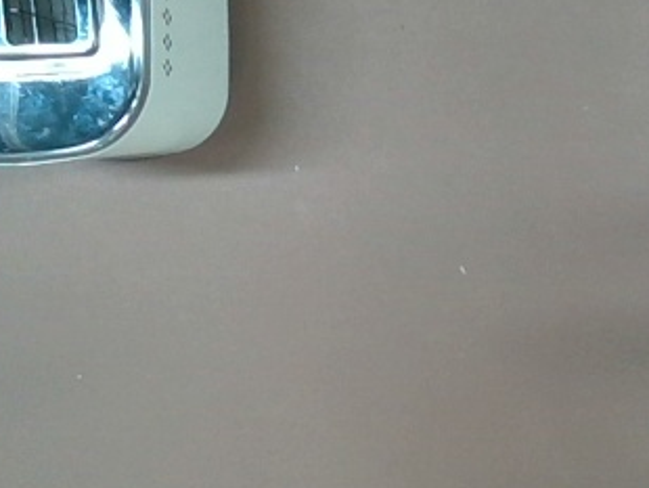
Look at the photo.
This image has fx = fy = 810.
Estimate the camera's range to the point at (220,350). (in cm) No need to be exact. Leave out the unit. 62
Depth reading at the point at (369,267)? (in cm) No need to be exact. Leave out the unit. 59
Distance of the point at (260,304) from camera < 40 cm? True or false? False.
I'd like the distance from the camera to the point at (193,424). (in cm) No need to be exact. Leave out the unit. 63
